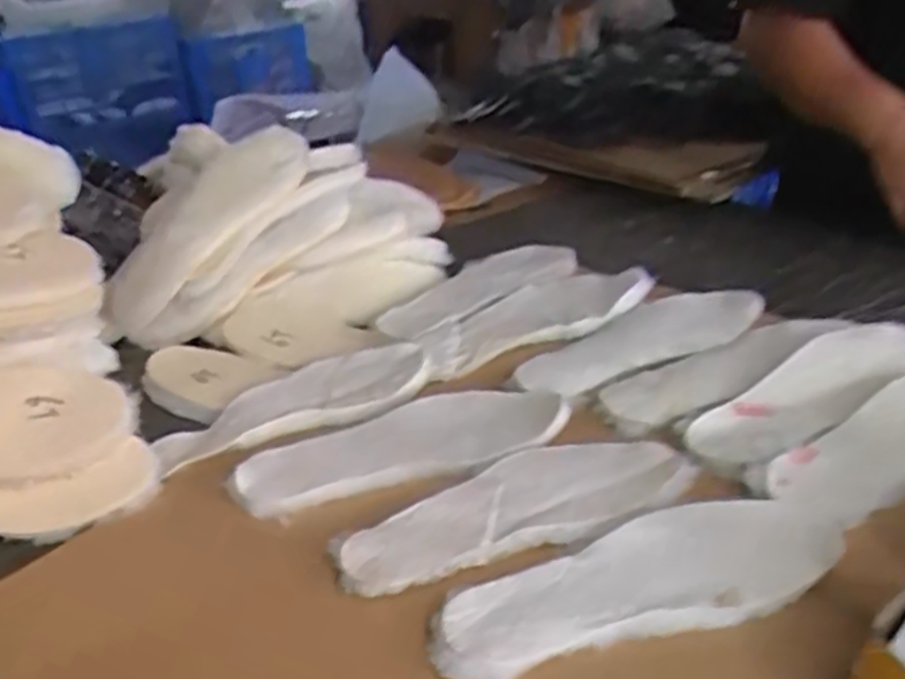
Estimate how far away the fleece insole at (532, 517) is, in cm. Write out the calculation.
Endpoints: (334, 563), (687, 459)
True span: about 27.8 cm
Apparent span = sqrt((687 - 334)^2 + (563 - 459)^2) = 368 px
Focal length: about 810 px
Distance = focal length * true span / apparent span = 810 * 27.8 / 368 = 61.2 cm
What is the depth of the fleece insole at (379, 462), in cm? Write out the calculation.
Endpoints: (230, 488), (566, 402)
True span: about 29.5 cm
Apparent span = sqrt((566 - 230)^2 + (488 - 402)^2) = 347 px
Distance = focal length * true span / apparent span = 810 * 29.5 / 347 = 68.9 cm
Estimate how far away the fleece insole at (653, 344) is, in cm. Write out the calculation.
Endpoints: (515, 384), (761, 296)
True span: about 26.1 cm
Apparent span = sqrt((761 - 515)^2 + (384 - 296)^2) = 261 px
Distance = focal length * true span / apparent span = 810 * 26.1 / 261 = 81.0 cm
